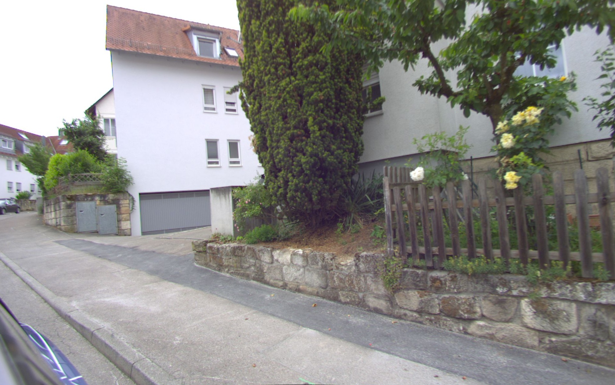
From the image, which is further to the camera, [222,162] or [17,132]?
[17,132]

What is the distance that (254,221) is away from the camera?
16.4ft

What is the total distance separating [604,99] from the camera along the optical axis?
4537 mm

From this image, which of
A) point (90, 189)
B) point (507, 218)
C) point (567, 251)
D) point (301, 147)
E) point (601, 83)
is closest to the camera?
point (567, 251)

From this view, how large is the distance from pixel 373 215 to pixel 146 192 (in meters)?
12.7

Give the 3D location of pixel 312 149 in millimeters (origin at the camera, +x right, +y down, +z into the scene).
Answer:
(128, -547, 4260)

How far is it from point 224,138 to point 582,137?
48.0 ft

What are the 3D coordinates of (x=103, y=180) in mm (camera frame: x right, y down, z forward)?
(-8471, -452, 13593)

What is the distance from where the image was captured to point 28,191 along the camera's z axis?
43.5 metres

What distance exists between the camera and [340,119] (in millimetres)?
4659

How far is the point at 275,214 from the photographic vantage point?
5088 mm

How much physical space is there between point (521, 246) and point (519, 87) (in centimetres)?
161

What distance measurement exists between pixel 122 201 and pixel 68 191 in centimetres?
226

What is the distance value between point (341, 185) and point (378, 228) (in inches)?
32.6

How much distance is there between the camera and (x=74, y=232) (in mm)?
12503

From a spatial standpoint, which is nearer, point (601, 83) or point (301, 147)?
point (301, 147)

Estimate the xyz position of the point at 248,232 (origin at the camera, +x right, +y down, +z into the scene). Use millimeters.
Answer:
(-1040, 756, 6094)

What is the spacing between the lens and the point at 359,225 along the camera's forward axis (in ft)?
16.5

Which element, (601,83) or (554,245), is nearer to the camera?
(554,245)

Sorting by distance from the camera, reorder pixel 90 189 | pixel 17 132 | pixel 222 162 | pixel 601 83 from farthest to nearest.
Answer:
pixel 17 132 → pixel 222 162 → pixel 90 189 → pixel 601 83

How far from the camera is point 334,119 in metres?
4.48

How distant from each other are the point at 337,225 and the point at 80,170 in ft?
43.6

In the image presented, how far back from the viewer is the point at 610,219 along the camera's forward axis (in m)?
2.28
